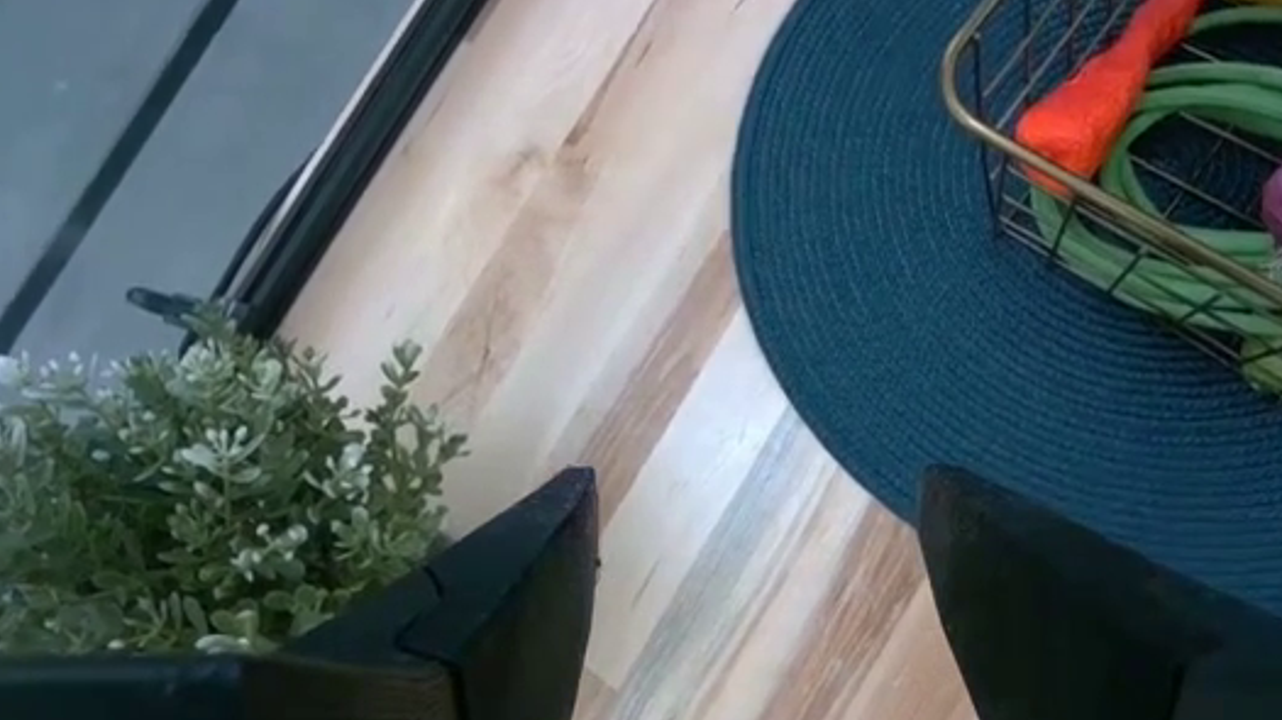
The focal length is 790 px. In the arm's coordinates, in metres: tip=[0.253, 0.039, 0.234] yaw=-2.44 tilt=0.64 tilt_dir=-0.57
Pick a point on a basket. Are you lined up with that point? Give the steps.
Basket: pixel (1249, 318)
Where the gripper would land, going straight down: (833, 552)
Error right in the image ≈ 0.160 m
Error up in the image ≈ 0.083 m
Image right, in the arm's axes = (cos(yaw), sin(yaw)) = (cos(-2.44), sin(-2.44)) = (-0.764, -0.645)
Image up, in the arm's axes = (-sin(yaw), cos(yaw)) = (0.645, -0.764)
Move = error right × image right + error up × image up = 0.160 × (-0.764, -0.645) + 0.083 × (0.645, -0.764) = (-0.069, -0.167) m
Goal = tip + move = (0.253, 0.039) + (-0.069, -0.167) = (0.184, -0.128) m
Distance to move = √((-0.069)² + (-0.167)²) = 0.181 m
Lined up (within 0.02 m)? 0.181 ≥ 0.02, so no
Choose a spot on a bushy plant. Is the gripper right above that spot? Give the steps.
Bushy plant: pixel (164, 499)
Where the gripper would land, going straight down: (833, 552)
Error right in the image ≈ -0.179 m
Error up in the image ≈ 0.011 m
Image right, in the arm's axes = (cos(yaw), sin(yaw)) = (cos(-2.44), sin(-2.44)) = (-0.764, -0.645)
Image up, in the arm's axes = (-sin(yaw), cos(yaw)) = (0.645, -0.764)
Move = error right × image right + error up × image up = -0.179 × (-0.764, -0.645) + 0.011 × (0.645, -0.764) = (0.144, 0.107) m
Goal = tip + move = (0.253, 0.039) + (0.144, 0.107) = (0.397, 0.146) m
Distance to move = √(0.144² + 0.107²) = 0.179 m
Lined up (within 0.02 m)? 0.179 ≥ 0.02, so no
